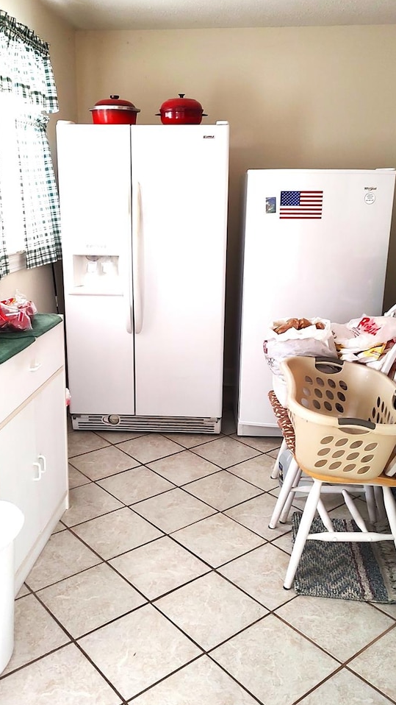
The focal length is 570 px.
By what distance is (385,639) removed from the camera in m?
1.87

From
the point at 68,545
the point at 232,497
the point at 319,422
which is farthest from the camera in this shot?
the point at 232,497

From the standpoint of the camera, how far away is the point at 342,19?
10.9ft

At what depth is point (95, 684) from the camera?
1655 mm

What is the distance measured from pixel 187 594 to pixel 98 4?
2947 mm

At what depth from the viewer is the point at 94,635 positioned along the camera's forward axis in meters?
1.83

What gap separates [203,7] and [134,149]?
92 centimetres

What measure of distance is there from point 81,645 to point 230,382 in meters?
2.44

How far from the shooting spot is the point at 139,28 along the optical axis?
3471mm

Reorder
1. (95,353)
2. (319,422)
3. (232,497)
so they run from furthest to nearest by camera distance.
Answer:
(95,353) > (232,497) > (319,422)

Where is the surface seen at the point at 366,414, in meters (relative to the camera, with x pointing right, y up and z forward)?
(0.65, -0.24, 2.25)

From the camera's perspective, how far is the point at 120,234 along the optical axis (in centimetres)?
303

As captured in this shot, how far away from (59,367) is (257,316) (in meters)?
1.20

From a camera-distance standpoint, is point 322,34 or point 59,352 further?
point 322,34

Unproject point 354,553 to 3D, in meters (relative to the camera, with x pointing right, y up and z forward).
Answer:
(0.61, -0.79, 2.28)

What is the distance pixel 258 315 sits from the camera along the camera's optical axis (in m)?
3.11

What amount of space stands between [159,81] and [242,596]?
9.91ft

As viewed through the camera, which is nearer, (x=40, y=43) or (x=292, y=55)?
(x=40, y=43)

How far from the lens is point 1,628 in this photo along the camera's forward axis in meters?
1.64

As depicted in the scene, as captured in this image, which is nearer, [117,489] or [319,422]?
[319,422]

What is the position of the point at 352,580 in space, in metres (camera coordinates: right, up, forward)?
(0.56, -0.83, 2.13)

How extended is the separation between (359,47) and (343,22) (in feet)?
0.59

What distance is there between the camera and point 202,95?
3.59m
